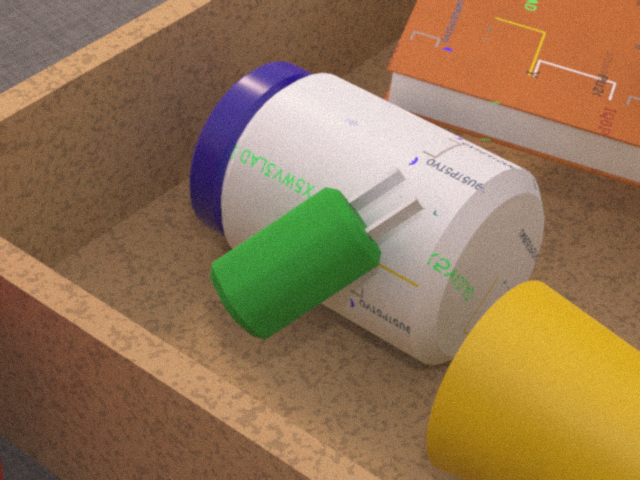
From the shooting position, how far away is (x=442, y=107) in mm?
565

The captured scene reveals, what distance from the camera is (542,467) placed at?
0.46 meters

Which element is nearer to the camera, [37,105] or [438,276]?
[438,276]

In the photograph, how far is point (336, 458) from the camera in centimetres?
41.7

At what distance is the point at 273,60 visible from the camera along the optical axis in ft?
2.07

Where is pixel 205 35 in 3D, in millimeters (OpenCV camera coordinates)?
(-42, -74, 591)

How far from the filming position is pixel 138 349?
1.463 ft

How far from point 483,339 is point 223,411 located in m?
0.08

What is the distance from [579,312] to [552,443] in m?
0.05

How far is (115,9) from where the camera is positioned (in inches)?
28.30

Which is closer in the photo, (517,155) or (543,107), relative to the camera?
(543,107)

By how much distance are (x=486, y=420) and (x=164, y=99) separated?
0.19 meters

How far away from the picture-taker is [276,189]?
530 mm

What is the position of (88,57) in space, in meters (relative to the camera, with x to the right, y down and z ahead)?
(-0.079, -0.062, 0.555)

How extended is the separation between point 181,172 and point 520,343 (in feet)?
0.64

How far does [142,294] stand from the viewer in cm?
57.1

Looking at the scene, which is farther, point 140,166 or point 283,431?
point 140,166
